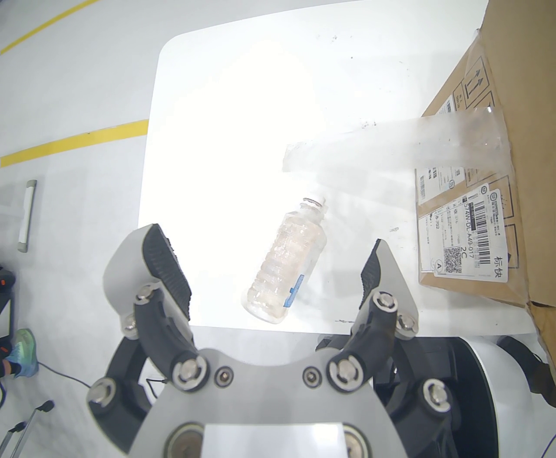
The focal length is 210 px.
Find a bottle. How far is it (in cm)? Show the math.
Location: (290, 261)
Edges: (261, 319), (321, 196)
Size in pixels = sqrt((321 - 261)**2 + (319 - 196)**2) = 137 px
Physical size ~ 18.0 cm
Depth = focal length * physical size / size in pixels = 210 * 18.0 / 137 = 27.6 cm
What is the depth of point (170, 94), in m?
0.407
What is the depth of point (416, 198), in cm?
29.7
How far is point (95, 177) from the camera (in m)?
1.164
